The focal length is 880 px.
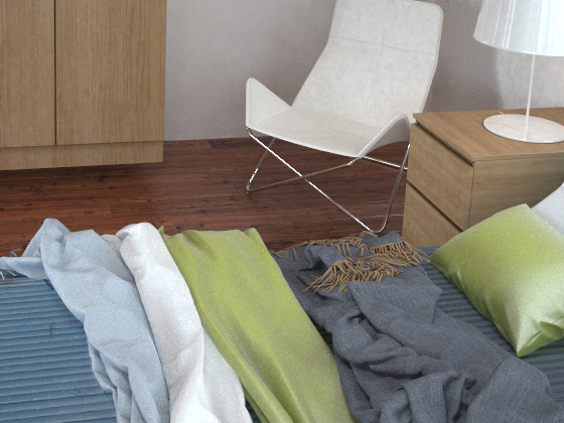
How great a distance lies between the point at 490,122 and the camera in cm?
311

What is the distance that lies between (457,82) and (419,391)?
8.78 ft

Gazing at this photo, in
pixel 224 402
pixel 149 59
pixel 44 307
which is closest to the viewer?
pixel 224 402

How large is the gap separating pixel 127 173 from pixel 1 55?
2.71 feet

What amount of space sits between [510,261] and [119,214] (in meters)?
1.68

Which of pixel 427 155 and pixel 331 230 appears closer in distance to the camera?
pixel 427 155

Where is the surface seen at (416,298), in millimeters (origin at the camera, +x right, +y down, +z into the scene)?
(311, 194, 2184)

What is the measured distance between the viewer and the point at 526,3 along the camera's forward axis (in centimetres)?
276

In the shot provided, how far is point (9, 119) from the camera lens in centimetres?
339

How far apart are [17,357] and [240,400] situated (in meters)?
0.55

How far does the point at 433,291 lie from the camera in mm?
2255

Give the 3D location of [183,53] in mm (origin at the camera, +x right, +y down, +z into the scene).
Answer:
(-461, -732, 4098)

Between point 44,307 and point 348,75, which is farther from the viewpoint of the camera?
point 348,75

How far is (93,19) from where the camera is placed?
3.32 metres

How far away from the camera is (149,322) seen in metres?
2.19

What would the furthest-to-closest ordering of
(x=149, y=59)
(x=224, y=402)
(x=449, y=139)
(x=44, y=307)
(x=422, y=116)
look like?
(x=149, y=59) > (x=422, y=116) > (x=449, y=139) > (x=44, y=307) > (x=224, y=402)

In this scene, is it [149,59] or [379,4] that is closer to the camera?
[149,59]

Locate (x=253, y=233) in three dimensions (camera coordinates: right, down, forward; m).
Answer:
(-0.08, 0.06, 2.56)

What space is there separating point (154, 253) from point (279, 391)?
0.57 m

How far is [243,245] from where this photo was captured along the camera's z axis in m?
2.48

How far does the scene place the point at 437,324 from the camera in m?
2.03

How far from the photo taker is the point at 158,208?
11.7 ft

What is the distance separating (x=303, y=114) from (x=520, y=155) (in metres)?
1.17
